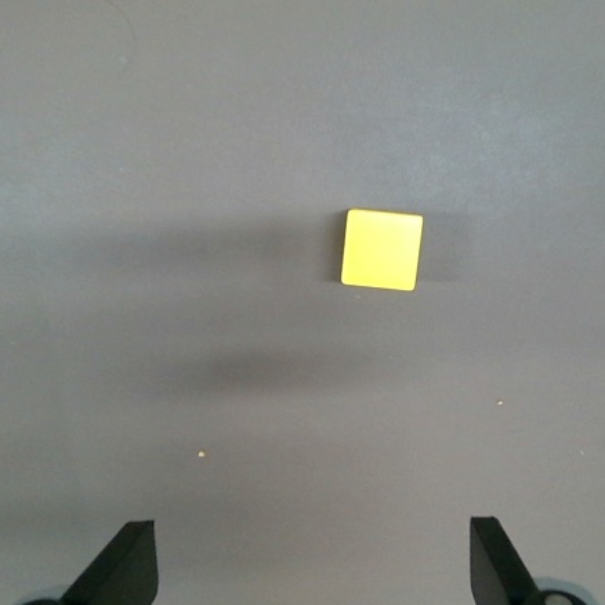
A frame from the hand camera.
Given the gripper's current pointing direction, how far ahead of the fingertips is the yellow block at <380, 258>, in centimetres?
roughly 20.1 centimetres

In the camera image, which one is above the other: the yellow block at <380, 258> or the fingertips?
the yellow block at <380, 258>

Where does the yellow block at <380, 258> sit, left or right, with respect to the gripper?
right

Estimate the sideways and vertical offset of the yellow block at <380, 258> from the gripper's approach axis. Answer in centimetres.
right by 3.4 centimetres, then up by 8.6 centimetres

